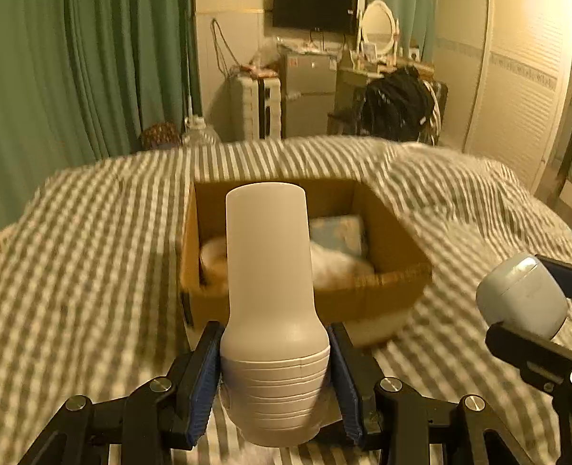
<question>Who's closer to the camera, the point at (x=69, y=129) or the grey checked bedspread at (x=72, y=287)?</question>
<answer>The grey checked bedspread at (x=72, y=287)</answer>
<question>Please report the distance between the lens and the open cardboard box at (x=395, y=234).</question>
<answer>304 mm</answer>
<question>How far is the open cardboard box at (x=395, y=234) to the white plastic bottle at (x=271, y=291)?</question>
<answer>241 mm</answer>
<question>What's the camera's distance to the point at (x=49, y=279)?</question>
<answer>229 mm</answer>
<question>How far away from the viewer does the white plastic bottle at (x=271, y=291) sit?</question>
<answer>98 mm</answer>
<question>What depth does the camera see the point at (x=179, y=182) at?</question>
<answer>455 mm</answer>
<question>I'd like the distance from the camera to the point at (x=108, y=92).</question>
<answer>1725 mm</answer>
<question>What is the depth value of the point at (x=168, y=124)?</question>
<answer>2088 mm</answer>
